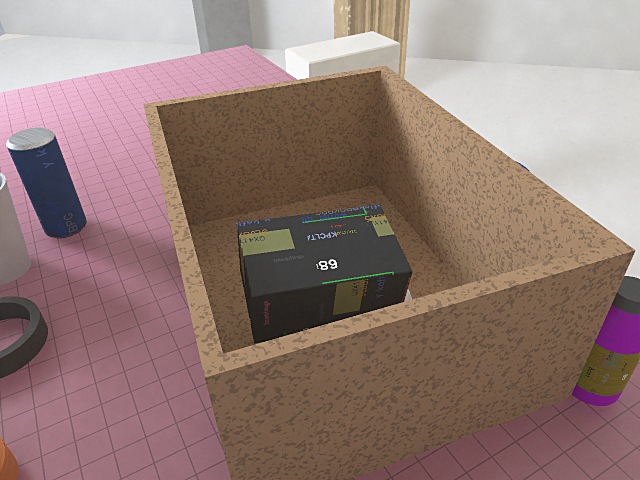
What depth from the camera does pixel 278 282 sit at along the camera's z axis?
393 mm

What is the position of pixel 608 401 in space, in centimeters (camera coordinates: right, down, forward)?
(25.2, 14.1, 45.4)

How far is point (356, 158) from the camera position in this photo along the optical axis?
2.333 feet

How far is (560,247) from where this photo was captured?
41.3 centimetres

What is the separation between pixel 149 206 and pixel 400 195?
34.7cm

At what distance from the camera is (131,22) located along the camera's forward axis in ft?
12.48

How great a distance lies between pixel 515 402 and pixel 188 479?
0.27m

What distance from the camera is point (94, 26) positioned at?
12.792 ft

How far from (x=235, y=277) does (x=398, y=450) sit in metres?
0.28

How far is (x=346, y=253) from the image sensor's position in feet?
1.37

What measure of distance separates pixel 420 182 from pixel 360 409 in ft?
1.08

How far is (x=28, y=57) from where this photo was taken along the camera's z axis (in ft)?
12.01

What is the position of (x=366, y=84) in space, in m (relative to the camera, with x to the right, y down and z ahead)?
(0.058, -0.195, 0.651)

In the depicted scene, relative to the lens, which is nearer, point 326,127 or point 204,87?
point 326,127

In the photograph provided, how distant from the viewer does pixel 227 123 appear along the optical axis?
61.8cm

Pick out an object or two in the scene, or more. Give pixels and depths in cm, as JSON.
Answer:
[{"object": "box", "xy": [319, 269], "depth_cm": 40.4}, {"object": "bottle", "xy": [613, 349], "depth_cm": 41.6}]

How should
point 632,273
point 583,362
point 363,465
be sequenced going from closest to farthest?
point 363,465 → point 583,362 → point 632,273

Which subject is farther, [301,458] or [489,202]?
[489,202]
